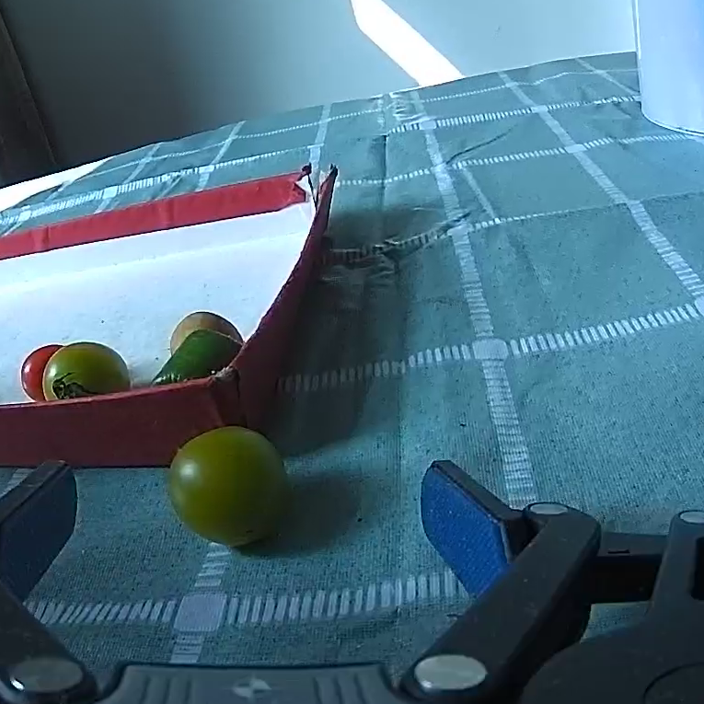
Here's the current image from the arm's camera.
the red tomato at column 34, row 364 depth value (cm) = 28.5
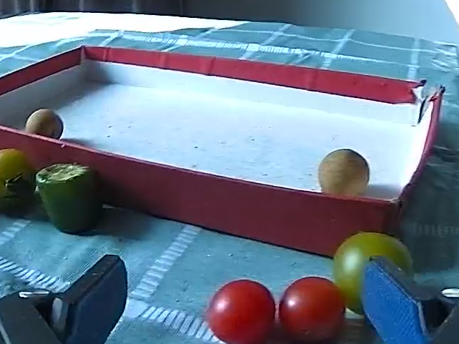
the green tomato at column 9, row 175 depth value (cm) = 27.4
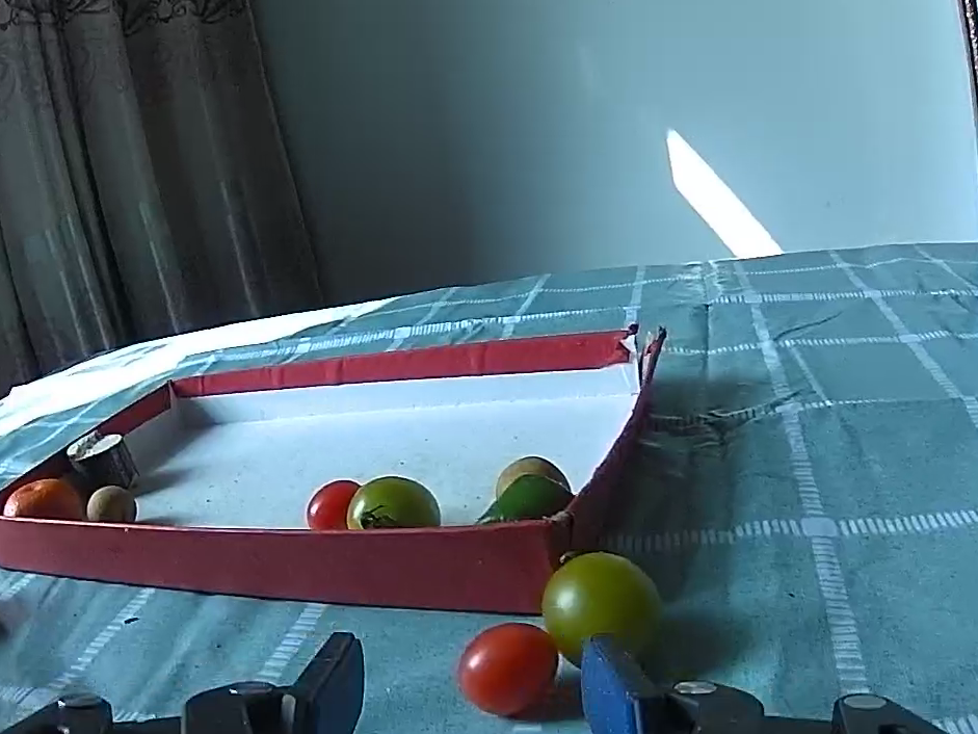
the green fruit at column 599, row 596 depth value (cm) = 20.7
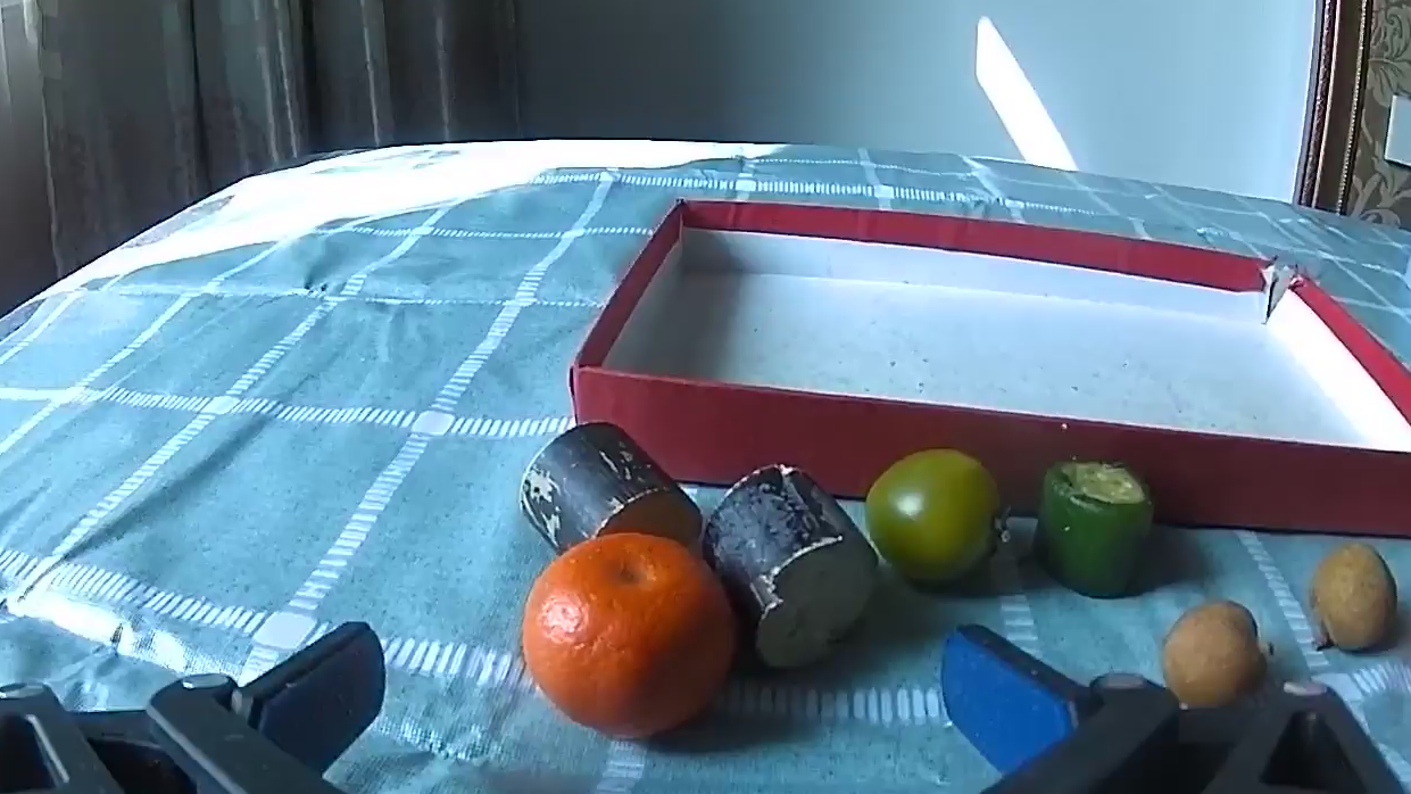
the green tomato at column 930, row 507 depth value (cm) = 19.8
